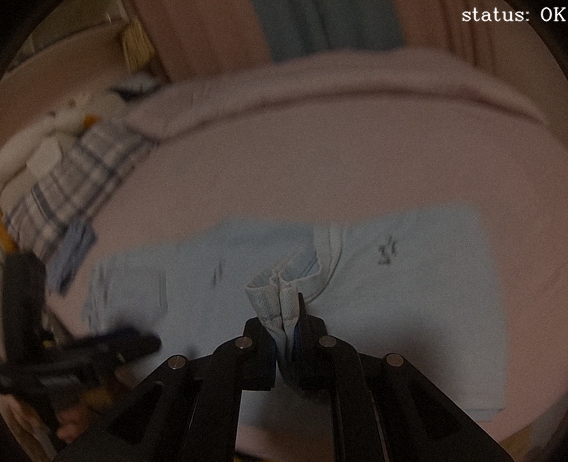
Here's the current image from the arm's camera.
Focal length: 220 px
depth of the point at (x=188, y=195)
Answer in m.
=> 0.394
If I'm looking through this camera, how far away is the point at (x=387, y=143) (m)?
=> 0.320
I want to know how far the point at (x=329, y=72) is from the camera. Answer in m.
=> 0.605
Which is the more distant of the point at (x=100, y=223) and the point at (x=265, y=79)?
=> point at (x=265, y=79)
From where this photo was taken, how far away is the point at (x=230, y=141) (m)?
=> 0.518
